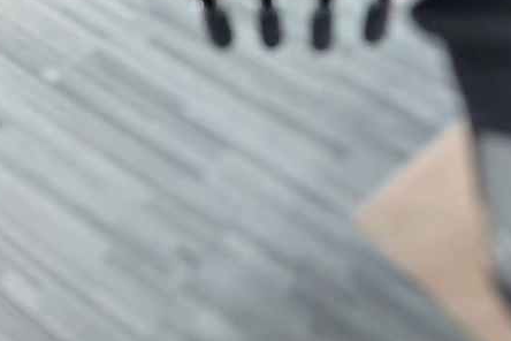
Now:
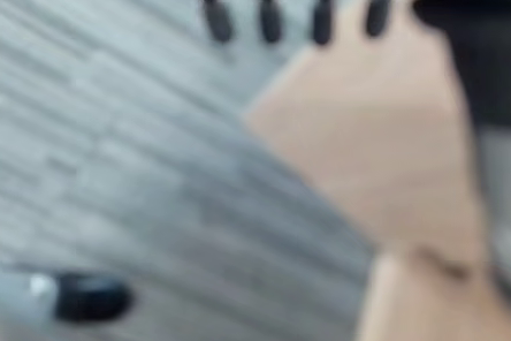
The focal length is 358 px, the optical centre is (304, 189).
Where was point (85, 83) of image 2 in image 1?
[218, 180]
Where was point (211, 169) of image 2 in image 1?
[321, 267]
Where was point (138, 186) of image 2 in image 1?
[250, 280]
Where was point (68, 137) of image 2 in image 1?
[197, 229]
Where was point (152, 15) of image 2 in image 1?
[280, 117]
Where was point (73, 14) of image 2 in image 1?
[216, 120]
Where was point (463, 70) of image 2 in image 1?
on the gripper
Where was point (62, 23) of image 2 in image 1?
[207, 129]
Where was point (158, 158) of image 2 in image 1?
[271, 252]
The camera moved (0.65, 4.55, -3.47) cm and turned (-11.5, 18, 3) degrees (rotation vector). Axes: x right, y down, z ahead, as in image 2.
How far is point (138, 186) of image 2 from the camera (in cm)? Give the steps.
In image 1: (250, 280)
Lens distortion: small
With the camera's turn undone = (250, 280) rotated by (11.5, -18, -3) degrees = (132, 217)
Parallax in y = 217 - 186 = 31 px
Pixels from centre = 217 - 189 = 28 px
Depth = (focal length * move down - pixels from centre * move ahead) / parallax = (358 * 4.55 - 28 * (-3.47)) / 31 = (1628.9 - (-97.16)) / 31 = 1726.06 / 31 = 55.7 cm
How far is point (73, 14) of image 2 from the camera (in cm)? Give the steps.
In image 1: (216, 120)
Lens distortion: small
With the camera's turn undone = (216, 120) rotated by (11.5, -18, -3) degrees = (64, 33)
Parallax in y = 33 - 14 = 19 px
Pixels from centre = 33 - 189 = -156 px
Depth = (focal length * move down - pixels from centre * move ahead) / parallax = (358 * 4.55 - (-156) * (-3.47)) / 19 = (1628.9 - 541.32) / 19 = 1087.58 / 19 = 57.2 cm
